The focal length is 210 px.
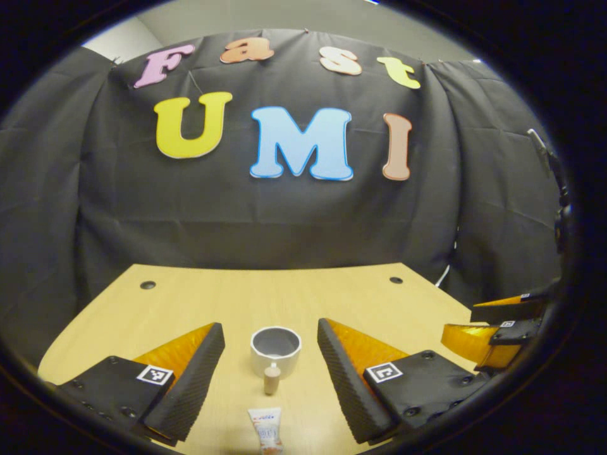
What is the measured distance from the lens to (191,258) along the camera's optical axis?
1.962 ft

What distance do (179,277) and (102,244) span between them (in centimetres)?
46.7

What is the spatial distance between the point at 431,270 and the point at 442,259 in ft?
0.291

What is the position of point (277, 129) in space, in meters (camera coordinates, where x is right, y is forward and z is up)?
(-0.068, 0.561, 0.346)

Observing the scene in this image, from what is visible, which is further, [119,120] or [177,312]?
[119,120]

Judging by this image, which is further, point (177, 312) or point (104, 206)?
point (104, 206)

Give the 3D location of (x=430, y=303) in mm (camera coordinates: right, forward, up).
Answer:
(342, 416, -215)

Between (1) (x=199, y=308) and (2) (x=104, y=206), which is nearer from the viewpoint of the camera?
(1) (x=199, y=308)

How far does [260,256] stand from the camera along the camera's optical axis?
64.9 cm

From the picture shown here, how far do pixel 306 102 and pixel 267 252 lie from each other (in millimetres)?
590

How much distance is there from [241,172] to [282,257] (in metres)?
0.342

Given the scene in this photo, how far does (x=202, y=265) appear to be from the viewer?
61.0cm

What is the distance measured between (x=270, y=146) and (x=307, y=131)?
0.434 ft

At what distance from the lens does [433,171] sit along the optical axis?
0.697 meters

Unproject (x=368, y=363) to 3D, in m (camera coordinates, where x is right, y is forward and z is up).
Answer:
(0.035, 0.073, -0.072)

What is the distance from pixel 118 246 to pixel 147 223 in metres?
0.187

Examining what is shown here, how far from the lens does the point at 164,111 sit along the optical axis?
45.5 cm

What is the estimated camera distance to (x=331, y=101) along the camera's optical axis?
567 millimetres

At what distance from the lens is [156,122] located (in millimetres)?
465

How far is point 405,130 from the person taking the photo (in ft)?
2.126

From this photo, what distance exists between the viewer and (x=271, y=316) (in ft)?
1.147
